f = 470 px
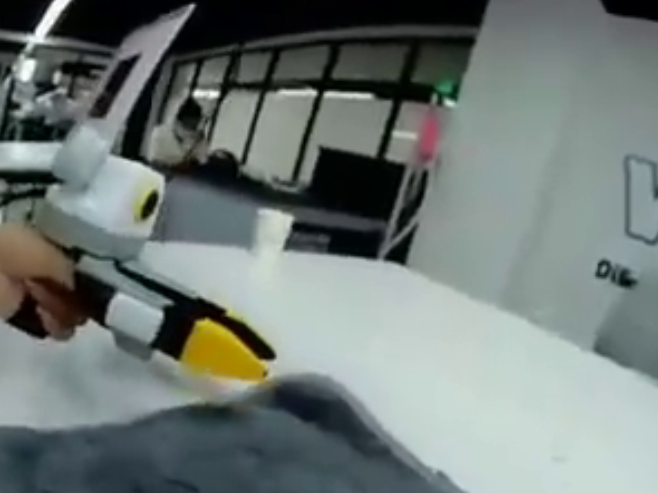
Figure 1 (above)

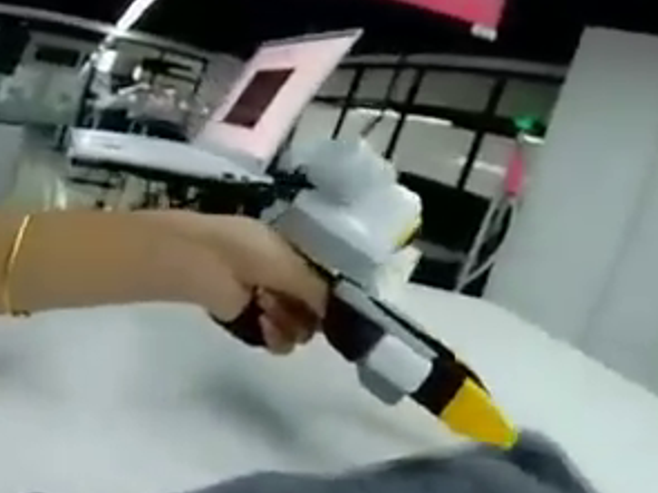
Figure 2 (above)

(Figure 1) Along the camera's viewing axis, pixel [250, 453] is 23 cm out.
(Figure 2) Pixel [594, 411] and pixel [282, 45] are 76 cm apart.
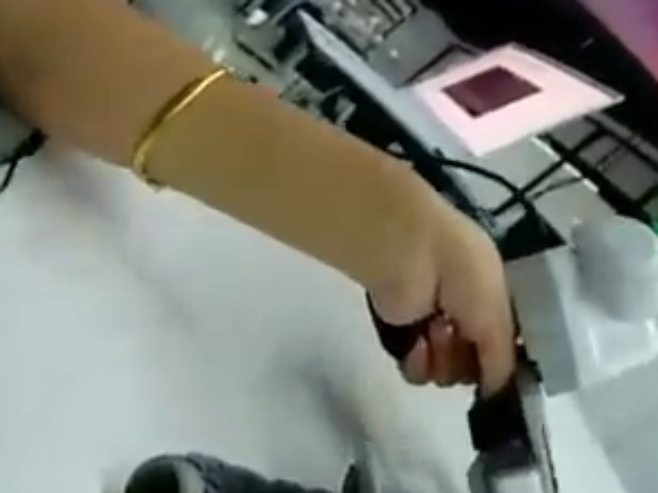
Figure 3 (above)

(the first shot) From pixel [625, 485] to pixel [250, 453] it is 33 cm.
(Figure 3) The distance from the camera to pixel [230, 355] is 21 cm.
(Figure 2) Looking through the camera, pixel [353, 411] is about 34 cm away.
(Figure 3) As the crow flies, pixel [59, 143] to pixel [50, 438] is 17 cm.
